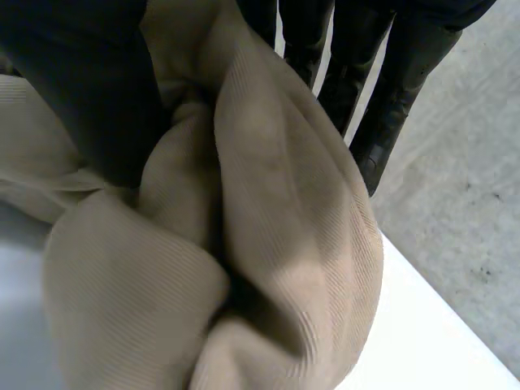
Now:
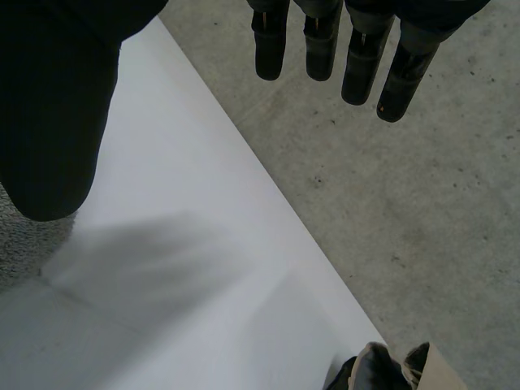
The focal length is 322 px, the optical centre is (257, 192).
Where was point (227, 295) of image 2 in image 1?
out of view
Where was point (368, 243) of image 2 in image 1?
out of view
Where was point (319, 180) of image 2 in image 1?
[488, 272]
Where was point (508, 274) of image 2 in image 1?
out of view
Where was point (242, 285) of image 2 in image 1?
out of view
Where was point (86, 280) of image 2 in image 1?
out of view
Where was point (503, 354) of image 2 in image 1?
out of view
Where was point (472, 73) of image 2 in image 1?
out of view
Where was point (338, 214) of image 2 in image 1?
out of view
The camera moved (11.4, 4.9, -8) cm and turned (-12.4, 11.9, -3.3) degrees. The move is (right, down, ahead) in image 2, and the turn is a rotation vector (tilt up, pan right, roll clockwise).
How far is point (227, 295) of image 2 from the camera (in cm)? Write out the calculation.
Same point in image 1: out of view, so can't triangulate
Depth ≈ 31.0 cm
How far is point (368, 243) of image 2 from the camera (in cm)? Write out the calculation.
Same point in image 1: out of view, so can't triangulate
Depth ≈ 60.8 cm
